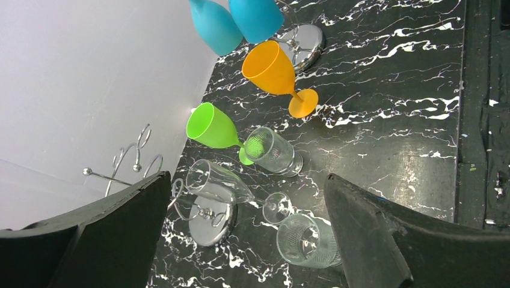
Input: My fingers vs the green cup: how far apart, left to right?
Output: Left 7.3 cm.
